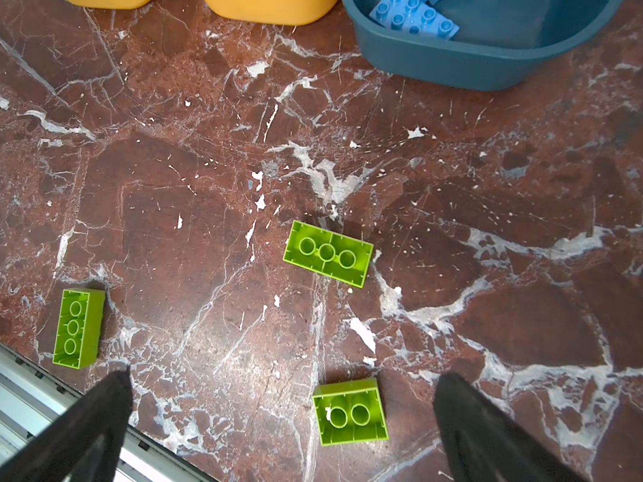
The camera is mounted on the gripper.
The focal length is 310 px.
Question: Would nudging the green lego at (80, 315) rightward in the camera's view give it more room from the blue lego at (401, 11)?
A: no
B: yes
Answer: A

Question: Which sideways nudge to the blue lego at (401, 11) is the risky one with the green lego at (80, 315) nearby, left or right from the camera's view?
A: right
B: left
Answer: B

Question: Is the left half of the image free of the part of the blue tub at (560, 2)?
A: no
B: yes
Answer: B

